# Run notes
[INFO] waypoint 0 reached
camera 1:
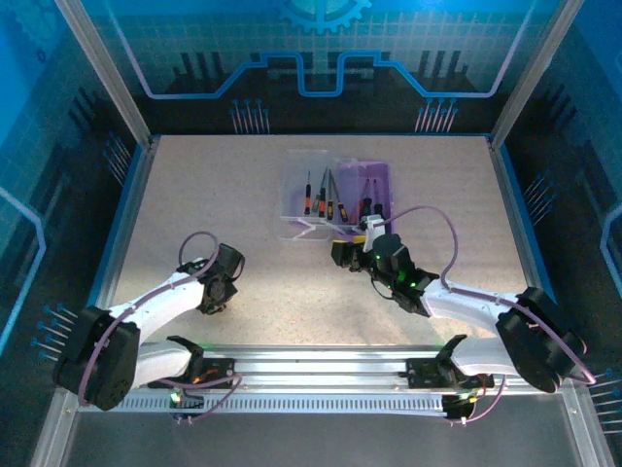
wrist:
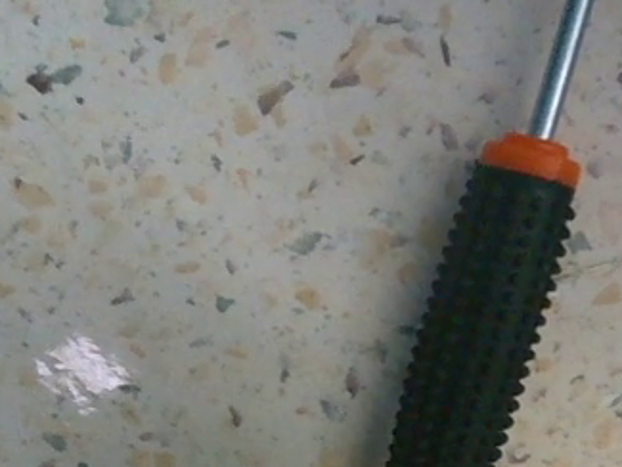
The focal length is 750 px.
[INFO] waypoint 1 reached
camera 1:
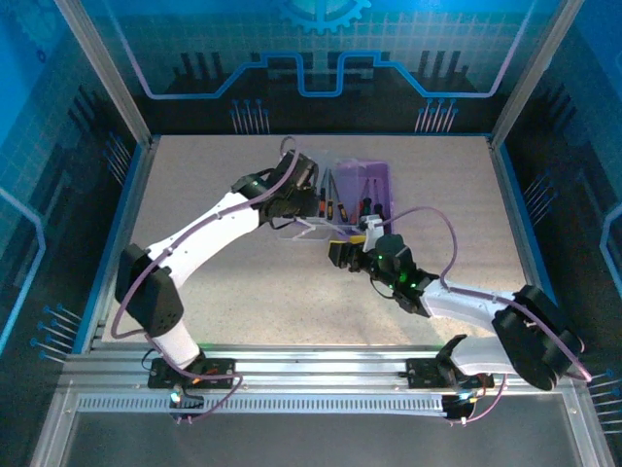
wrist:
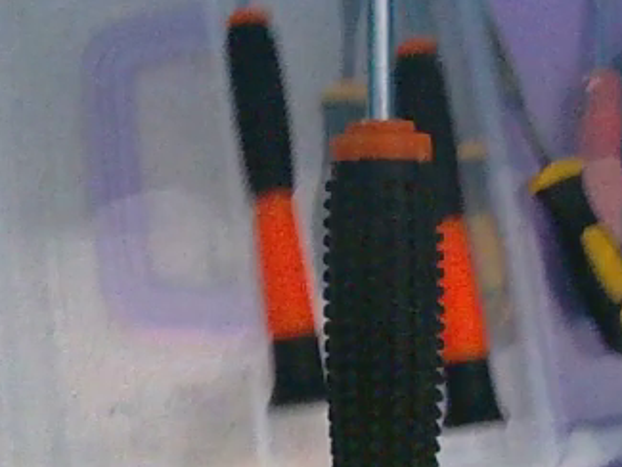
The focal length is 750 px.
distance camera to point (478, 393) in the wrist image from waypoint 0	8 centimetres
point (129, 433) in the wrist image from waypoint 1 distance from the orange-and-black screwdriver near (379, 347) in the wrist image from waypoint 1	22 centimetres
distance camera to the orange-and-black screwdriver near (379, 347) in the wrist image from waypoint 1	8 centimetres
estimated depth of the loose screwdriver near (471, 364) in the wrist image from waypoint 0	8 centimetres
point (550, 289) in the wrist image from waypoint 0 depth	8 centimetres
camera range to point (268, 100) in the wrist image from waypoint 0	9 centimetres
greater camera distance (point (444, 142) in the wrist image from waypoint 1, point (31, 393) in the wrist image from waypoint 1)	Point (31, 393) in the wrist image from waypoint 1
